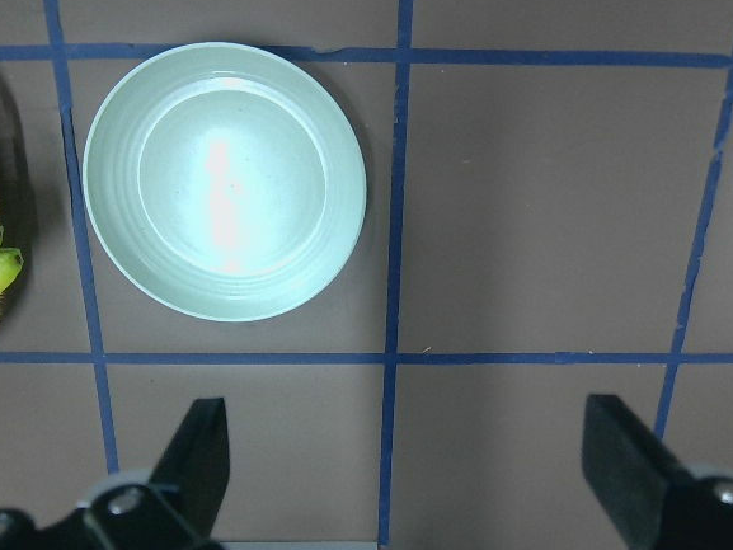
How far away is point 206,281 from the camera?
1.485 ft

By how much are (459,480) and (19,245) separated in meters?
0.41

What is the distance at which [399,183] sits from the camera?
0.44 meters

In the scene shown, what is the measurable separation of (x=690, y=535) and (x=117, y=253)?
16.25 inches

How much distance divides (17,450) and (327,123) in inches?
15.30

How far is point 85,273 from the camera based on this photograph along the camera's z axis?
1.503 ft

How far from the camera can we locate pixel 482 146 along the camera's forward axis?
435mm

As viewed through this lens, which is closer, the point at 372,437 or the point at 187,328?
the point at 187,328

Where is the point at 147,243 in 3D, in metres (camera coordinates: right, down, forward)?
(-0.162, -0.024, 0.440)

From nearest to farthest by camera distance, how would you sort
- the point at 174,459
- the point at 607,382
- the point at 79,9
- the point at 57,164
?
1. the point at 174,459
2. the point at 79,9
3. the point at 57,164
4. the point at 607,382

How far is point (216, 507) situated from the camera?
0.14 m

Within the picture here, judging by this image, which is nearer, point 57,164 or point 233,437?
point 57,164

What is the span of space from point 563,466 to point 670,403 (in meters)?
0.11

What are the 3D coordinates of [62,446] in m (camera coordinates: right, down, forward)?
(-0.262, 0.148, 0.512)

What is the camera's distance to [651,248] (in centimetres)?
46.9

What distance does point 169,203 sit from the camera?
435 millimetres

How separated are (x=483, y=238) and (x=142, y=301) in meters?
0.27

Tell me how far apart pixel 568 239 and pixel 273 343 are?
0.25 m

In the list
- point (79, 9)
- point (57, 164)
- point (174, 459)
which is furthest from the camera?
point (57, 164)

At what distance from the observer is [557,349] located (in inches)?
19.56

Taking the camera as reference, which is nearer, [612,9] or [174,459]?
[174,459]

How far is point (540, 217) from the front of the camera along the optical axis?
0.46 metres

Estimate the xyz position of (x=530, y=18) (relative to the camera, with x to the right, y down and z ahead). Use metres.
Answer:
(0.113, -0.177, 0.406)
